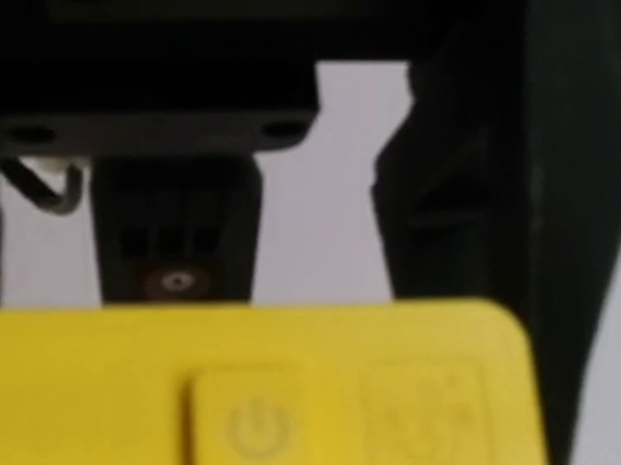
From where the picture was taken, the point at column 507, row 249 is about 95 mm away.
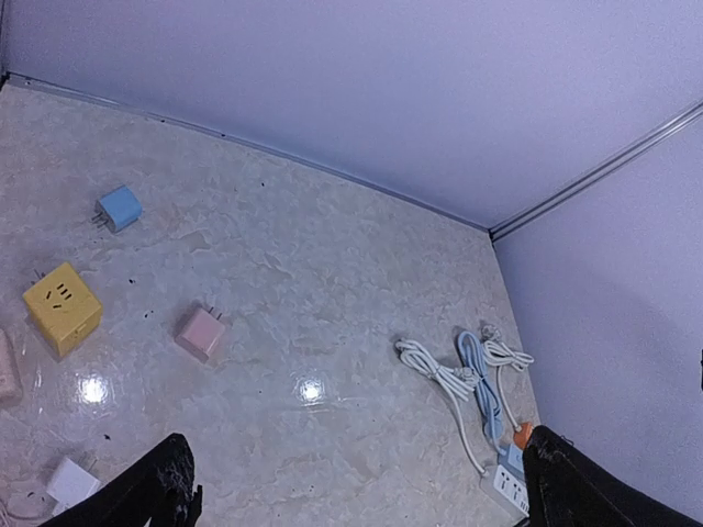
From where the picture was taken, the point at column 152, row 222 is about 434 mm away.
